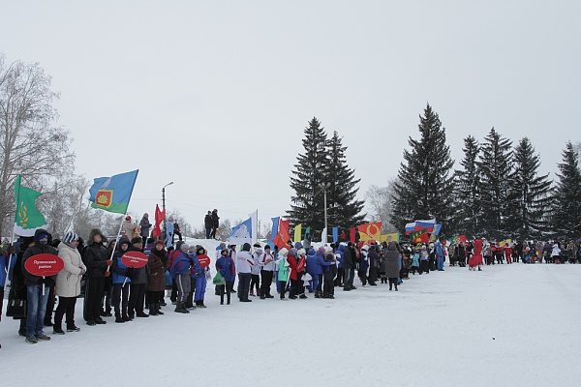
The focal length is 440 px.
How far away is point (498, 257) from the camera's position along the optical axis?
33719 millimetres

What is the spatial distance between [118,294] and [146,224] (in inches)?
386

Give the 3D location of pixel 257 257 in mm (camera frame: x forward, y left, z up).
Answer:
(15289, 1162, -2240)

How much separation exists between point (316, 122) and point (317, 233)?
1248 centimetres

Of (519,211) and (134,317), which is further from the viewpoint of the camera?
(519,211)

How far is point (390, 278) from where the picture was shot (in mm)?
17312

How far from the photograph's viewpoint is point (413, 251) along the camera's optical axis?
25.2 metres

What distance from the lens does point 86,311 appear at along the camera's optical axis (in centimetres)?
963

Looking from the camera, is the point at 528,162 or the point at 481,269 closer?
the point at 481,269

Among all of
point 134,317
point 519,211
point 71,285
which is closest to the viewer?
point 71,285

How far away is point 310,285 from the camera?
1667 centimetres

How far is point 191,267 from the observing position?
12141 mm

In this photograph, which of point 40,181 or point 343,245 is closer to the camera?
point 343,245

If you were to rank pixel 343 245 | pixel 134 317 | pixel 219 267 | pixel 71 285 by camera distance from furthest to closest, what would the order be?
pixel 343 245 → pixel 219 267 → pixel 134 317 → pixel 71 285

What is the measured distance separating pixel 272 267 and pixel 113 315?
5.86 meters

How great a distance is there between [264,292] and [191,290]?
12.1 ft

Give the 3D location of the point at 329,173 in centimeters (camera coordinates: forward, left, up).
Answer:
(4744, -423, 214)

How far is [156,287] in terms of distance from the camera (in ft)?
36.6

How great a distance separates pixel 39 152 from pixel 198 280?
2295cm

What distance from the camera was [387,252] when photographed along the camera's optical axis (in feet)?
57.6

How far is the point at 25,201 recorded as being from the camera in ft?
30.3

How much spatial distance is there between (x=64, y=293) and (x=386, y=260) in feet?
40.6

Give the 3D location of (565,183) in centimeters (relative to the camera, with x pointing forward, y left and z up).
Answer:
(5162, -3224, 119)
